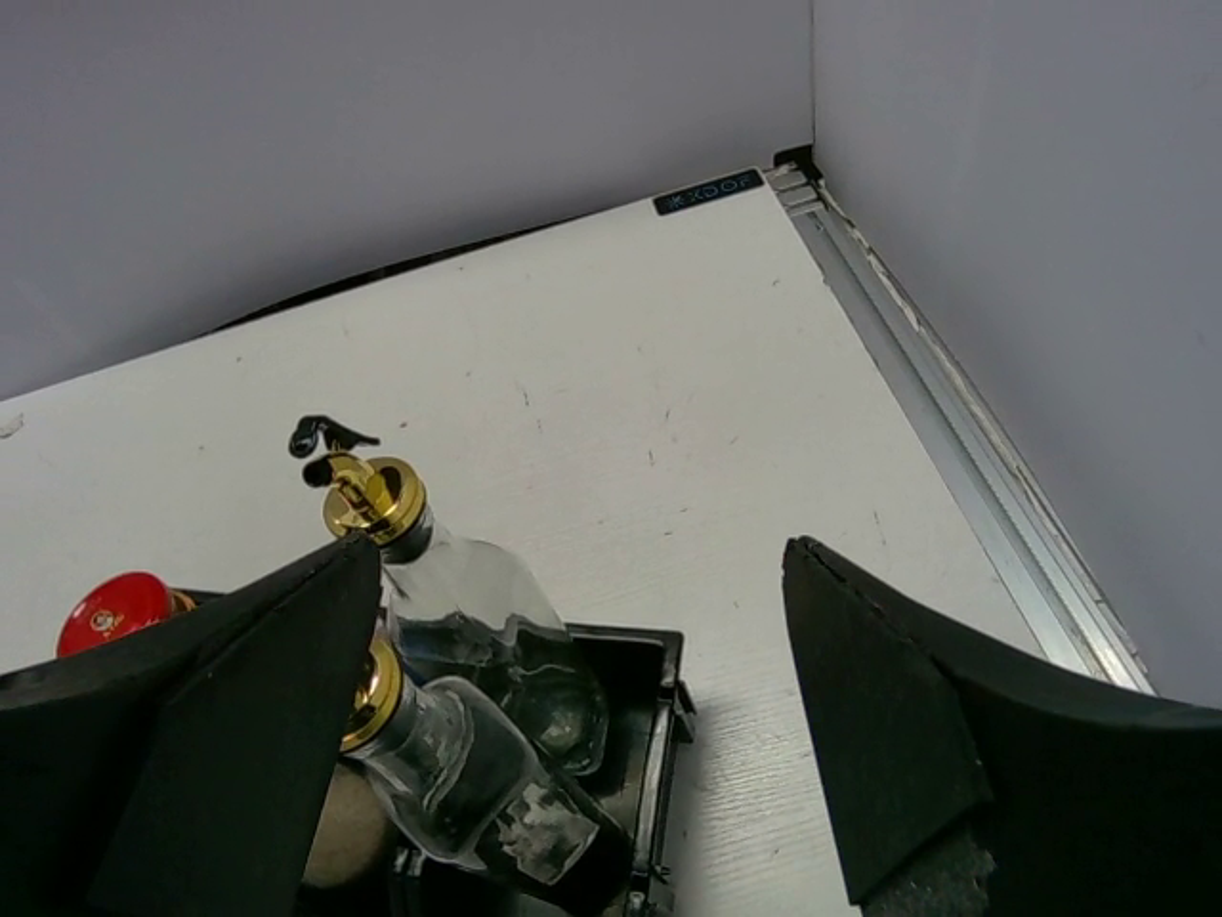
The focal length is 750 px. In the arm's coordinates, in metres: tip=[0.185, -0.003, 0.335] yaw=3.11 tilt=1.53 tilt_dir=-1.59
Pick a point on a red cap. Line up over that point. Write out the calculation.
Red cap: pixel (128, 602)
Where the gripper would land: (738, 854)
Error right in the image ~ -0.320 m
Error up in the image ~ 0.113 m
Image right, in the arm's axes = (cos(yaw), sin(yaw)) = (cos(3.11), sin(3.11)) = (-1.000, 0.032)
Image up, in the arm's axes = (-sin(yaw), cos(yaw)) = (-0.032, -1.000)
Move = error right * image right + error up * image up = -0.320 * (-1.000, 0.032) + 0.113 * (-0.032, -1.000) = (0.316, -0.123) m
Goal = tip + move = (0.185, -0.003) + (0.316, -0.123) = (0.501, -0.126) m
Length of the move = sqrt(0.316**2 + (-0.123)**2) = 0.339 m
Lined up to begin with (within 0.02 m)? 0.339 >= 0.02, so no
